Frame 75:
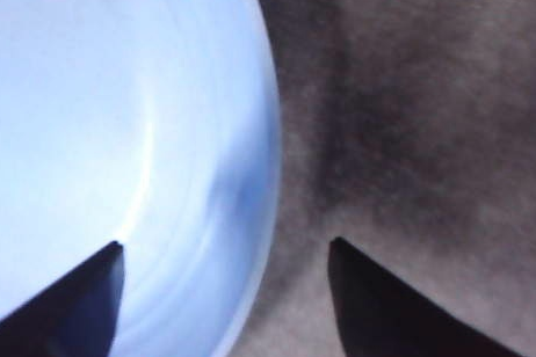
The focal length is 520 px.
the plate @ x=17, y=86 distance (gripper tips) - 0.086 metres
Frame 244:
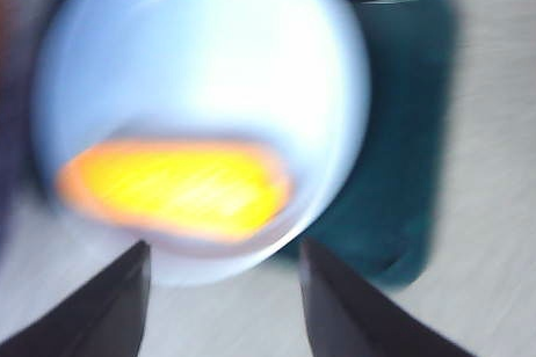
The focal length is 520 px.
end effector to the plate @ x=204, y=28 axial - 0.212 metres
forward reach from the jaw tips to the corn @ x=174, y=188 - 0.137 metres
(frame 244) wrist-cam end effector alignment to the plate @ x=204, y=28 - left: 0.012 metres / up: 0.016 metres
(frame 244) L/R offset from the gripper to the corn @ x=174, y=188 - left: 0.026 metres
